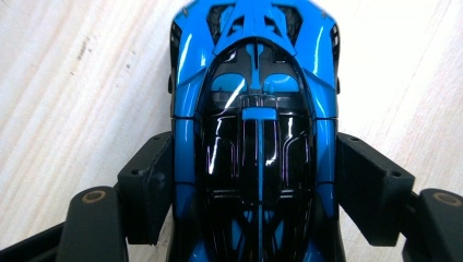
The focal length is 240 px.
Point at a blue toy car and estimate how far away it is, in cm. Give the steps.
Location: (254, 83)
Edge pixels: (173, 130), (335, 130)
Apparent size = 335 - 173 = 162 px
True size ≈ 5.7 cm
Depth = focal length × true size / apparent size = 240 × 5.7 / 162 = 8.4 cm
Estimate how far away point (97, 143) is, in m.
0.124
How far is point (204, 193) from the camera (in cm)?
7.8
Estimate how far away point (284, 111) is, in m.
0.079
